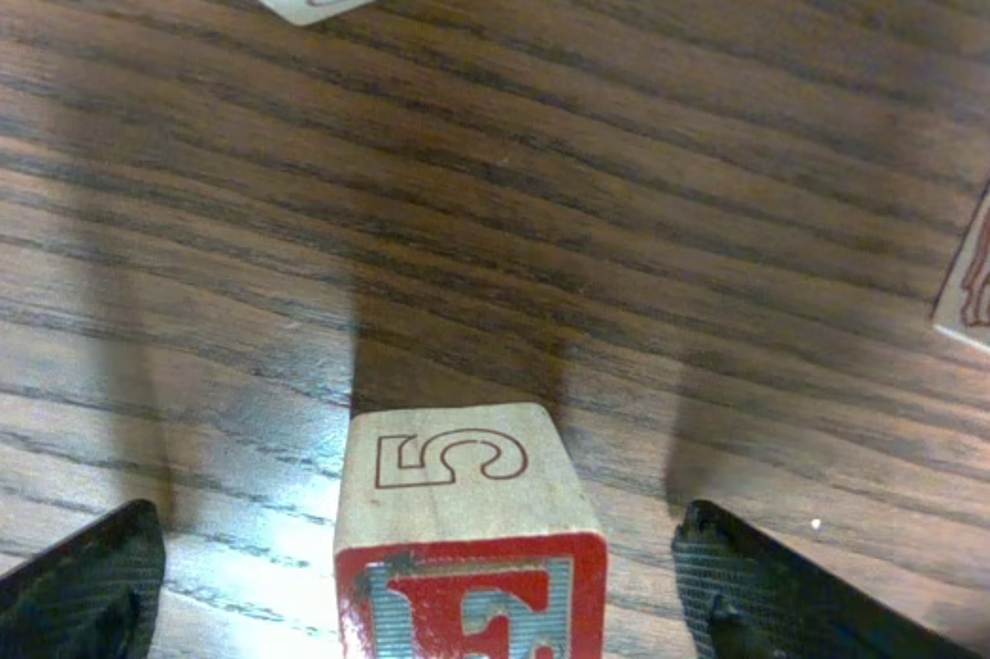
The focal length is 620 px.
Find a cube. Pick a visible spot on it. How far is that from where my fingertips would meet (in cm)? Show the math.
Where the fingertips would meet: pixel (408, 537), depth: about 9.5 cm
Cube: pixel (471, 544), depth: about 6.5 cm
Ahead = object depth - fingertip depth = 6.5 - 9.5 = -3.0 cm
Right of the fingertips: about 0.7 cm
Down from the fingertips: about -1.0 cm
Straight-line distance = sqrt(ahead^2 + right^2 + down^2) = sqrt((-3.0)^2 + 0.7^2 + (-1.0)^2) = 3.2 cm
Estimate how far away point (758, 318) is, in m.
0.09
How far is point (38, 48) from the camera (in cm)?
7.5
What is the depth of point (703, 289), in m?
0.09
